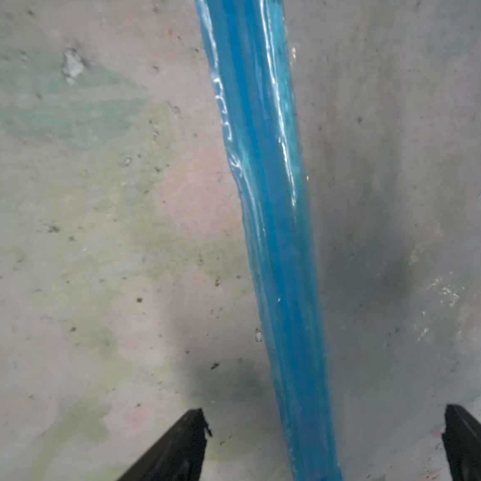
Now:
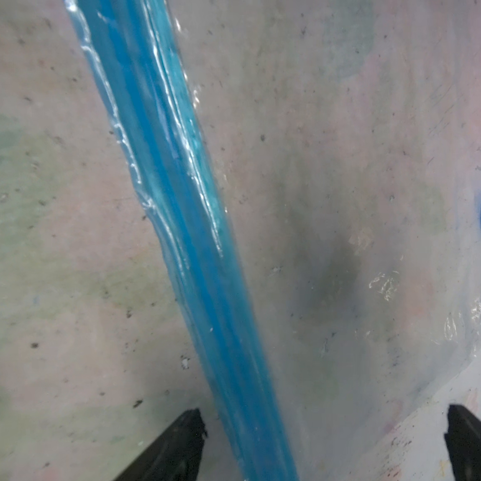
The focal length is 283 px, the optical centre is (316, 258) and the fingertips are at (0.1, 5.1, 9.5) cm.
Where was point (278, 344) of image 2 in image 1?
[341, 330]
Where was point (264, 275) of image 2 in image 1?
[340, 261]
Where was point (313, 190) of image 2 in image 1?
[401, 180]
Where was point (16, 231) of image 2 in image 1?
[135, 194]
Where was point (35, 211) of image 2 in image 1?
[151, 177]
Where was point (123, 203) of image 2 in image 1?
[224, 176]
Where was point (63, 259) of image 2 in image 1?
[169, 224]
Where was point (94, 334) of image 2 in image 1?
[187, 297]
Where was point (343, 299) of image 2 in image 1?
[412, 295]
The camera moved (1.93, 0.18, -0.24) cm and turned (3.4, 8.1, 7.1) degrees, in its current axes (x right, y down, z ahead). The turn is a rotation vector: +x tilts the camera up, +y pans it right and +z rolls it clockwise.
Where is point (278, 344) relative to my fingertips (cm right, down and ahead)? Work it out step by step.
In image 1: (341, 330)
Lens distortion: small
Without the rotation = (341, 330) rotated by (-3.4, -8.1, -7.1) degrees = (311, 347)
Shift in x = 311 - 278 = 33 px
Pixels from centre = 311 - 316 = -5 px
Depth = (focal length · move right - pixels from centre · move ahead) / shift = (283 · 1.93 - (-5) · (-0.24)) / 33 = (546.19 - 1.2) / 33 = 544.99 / 33 = 16.5 cm
Right of the camera ≈ -2.3 cm
Down from the camera ≈ 4.7 cm
From the fingertips = (right, down, depth) - fingertips = (-2.3, 4.7, 16.5) - (0.1, 5.1, 9.5) = (-2.4, -0.4, 7.0) cm
Between the fingers? no
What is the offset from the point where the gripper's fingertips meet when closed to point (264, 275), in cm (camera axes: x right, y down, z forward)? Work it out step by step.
In image 1: (340, 261)
Lens distortion: small
Without the rotation = (340, 261) rotated by (-3.4, -8.1, -7.1) degrees = (301, 277)
Shift in x = 301 - 264 = 37 px
Pixels from centre = 301 - 316 = -15 px
Depth = (focal length · move right - pixels from centre · move ahead) / shift = (283 · 1.93 - (-15) · (-0.24)) / 37 = (546.19 - 3.6) / 37 = 542.59 / 37 = 14.7 cm
Right of the camera = (x - centre x) · depth / focal length = (264 - 316) · 14.7 / 283 = -2.7 cm
Down from the camera = (y - centre y) · depth / focal length = (275 - 258) · 14.7 / 283 = 0.9 cm
From the fingertips = (right, down, depth) - fingertips = (-2.7, 0.9, 14.7) - (0.1, 5.1, 9.5) = (-2.8, -4.2, 5.2) cm
Between the fingers? no
